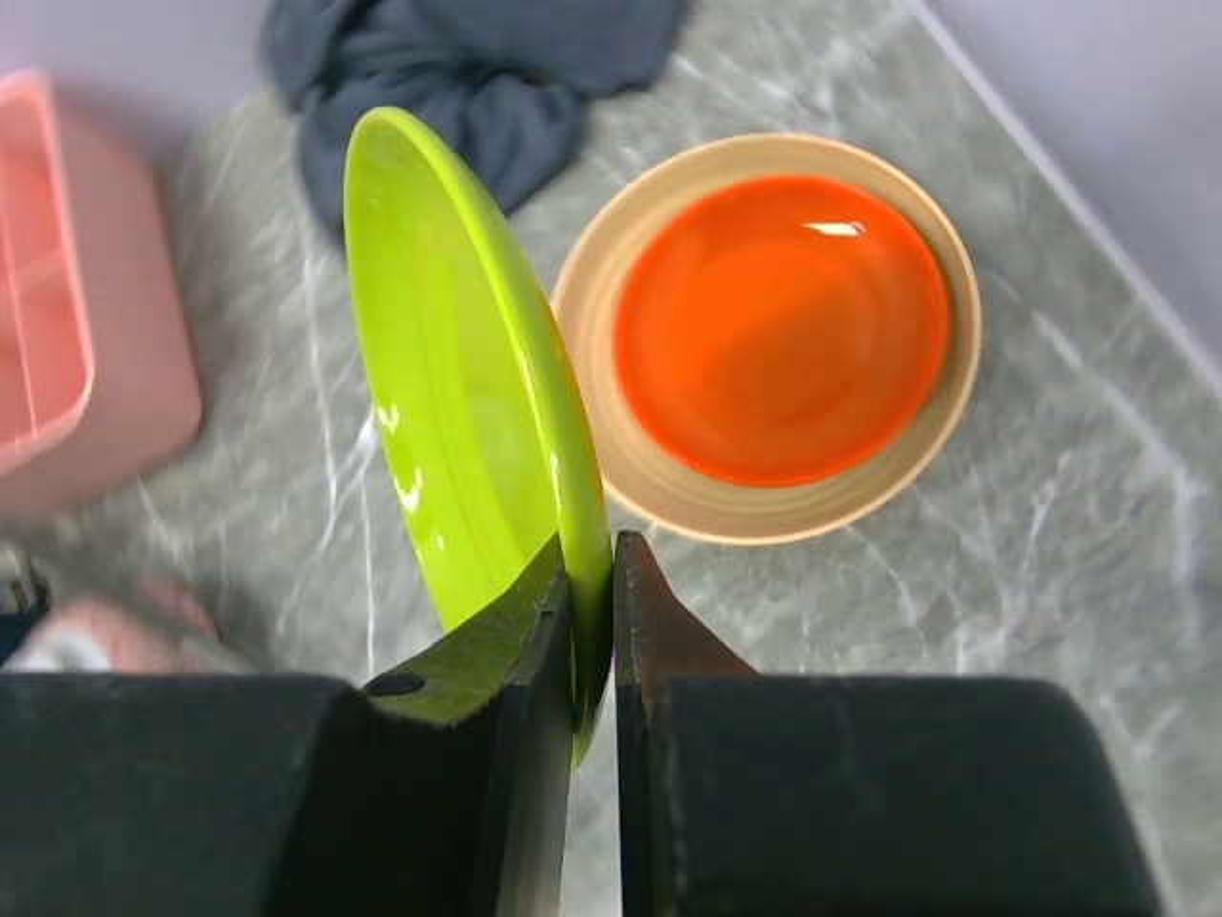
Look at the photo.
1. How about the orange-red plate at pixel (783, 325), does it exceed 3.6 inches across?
yes
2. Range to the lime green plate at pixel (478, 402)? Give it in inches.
8.3 inches
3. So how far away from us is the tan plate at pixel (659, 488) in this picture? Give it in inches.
14.0 inches
